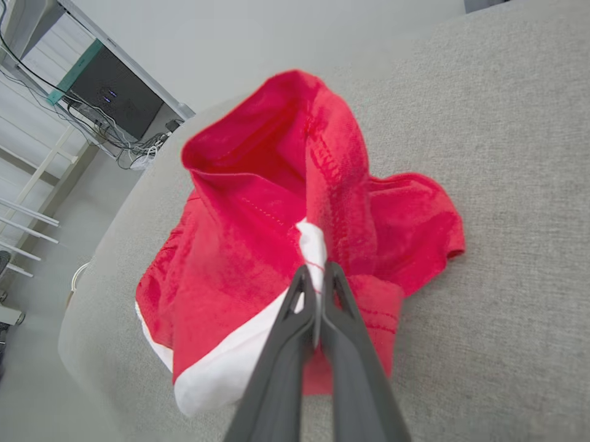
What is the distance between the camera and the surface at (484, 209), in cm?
16.6 centimeters
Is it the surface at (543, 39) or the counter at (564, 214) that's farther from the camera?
the surface at (543, 39)
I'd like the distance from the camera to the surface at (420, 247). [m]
0.162 meters
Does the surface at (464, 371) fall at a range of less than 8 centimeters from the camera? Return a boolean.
false
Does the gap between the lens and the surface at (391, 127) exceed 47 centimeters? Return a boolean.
false
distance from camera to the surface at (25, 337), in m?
1.474 meters
